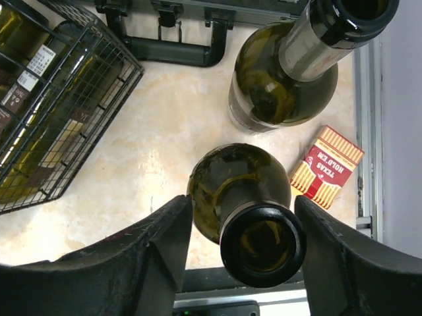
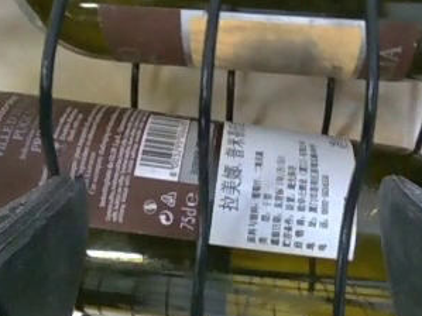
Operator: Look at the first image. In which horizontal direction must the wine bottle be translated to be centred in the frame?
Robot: left
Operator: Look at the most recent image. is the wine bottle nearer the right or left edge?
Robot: right
